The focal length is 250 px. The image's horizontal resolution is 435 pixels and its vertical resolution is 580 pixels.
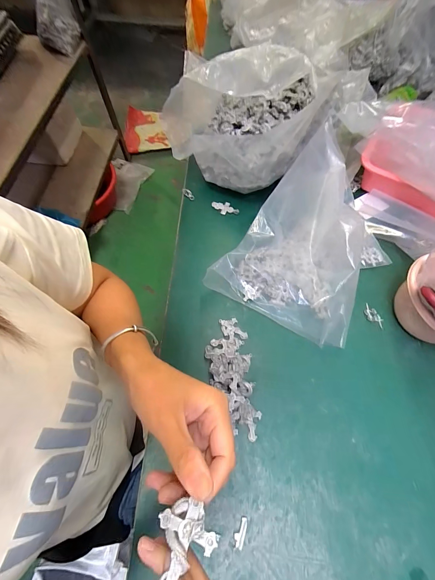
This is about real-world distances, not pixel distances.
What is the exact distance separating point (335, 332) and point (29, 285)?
1.335 ft

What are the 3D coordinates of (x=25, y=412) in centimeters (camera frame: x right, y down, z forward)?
(-14.6, 9.4, 19.4)

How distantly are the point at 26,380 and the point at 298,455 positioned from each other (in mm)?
343

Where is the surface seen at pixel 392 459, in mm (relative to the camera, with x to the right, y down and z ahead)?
(244, 237, 355)

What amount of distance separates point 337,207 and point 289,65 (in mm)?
214

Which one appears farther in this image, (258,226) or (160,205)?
(160,205)

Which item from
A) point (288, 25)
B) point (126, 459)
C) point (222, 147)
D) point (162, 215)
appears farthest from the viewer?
point (162, 215)

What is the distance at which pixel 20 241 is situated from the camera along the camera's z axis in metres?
0.219

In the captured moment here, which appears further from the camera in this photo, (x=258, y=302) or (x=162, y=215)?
(x=162, y=215)

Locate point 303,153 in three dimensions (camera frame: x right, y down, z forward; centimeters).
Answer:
(14.8, -23.4, 43.6)

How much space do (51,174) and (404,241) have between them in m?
1.627

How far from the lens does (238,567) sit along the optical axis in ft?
0.990

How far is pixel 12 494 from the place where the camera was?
0.602ft

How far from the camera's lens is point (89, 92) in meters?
2.040

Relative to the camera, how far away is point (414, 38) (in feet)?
2.002

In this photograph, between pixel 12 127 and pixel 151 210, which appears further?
pixel 151 210

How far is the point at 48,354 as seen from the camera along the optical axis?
0.697 ft

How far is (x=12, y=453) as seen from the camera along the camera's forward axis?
0.611 ft

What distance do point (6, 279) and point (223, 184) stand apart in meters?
0.417

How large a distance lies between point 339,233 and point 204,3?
1299 mm

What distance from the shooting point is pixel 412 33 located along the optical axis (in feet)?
1.943

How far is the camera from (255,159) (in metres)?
0.455

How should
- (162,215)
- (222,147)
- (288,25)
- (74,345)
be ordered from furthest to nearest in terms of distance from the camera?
(162,215) → (288,25) → (222,147) → (74,345)
